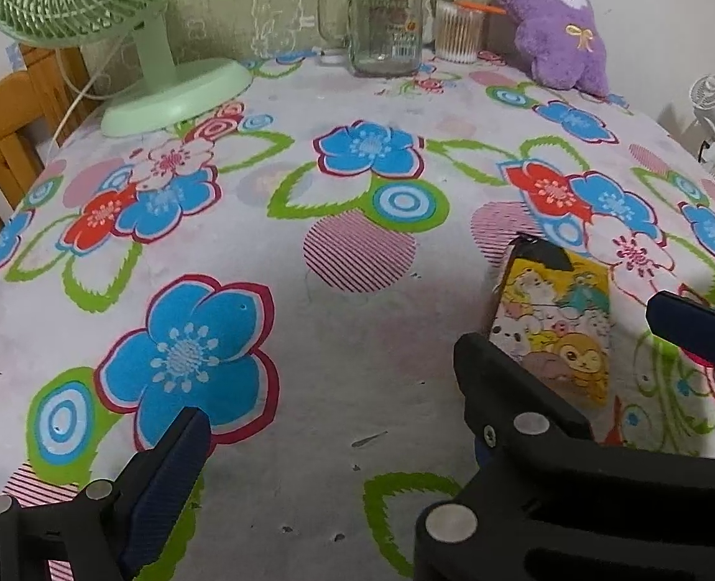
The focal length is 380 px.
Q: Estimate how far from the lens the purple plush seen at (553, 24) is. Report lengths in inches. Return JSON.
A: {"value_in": 12.4}
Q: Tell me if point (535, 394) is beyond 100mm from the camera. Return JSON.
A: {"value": false}
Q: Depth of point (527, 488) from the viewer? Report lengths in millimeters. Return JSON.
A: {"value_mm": 55}
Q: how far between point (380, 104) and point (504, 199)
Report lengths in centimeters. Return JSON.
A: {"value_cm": 15.0}
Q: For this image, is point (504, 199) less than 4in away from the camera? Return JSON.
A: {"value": false}
